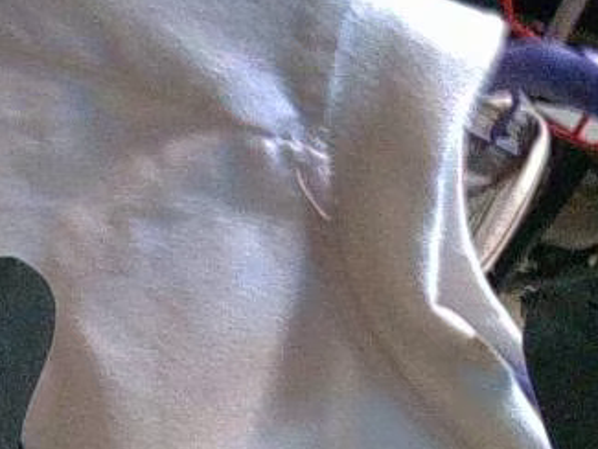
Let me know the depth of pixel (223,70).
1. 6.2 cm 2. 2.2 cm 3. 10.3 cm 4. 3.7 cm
3

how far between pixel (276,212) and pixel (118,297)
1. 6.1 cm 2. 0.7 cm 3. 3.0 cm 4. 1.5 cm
3

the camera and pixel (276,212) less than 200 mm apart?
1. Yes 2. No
1

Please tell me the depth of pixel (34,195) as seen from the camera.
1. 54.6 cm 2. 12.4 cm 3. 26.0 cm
2

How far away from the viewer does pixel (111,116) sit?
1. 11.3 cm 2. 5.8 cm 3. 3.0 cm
1

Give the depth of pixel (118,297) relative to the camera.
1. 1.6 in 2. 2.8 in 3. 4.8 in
3

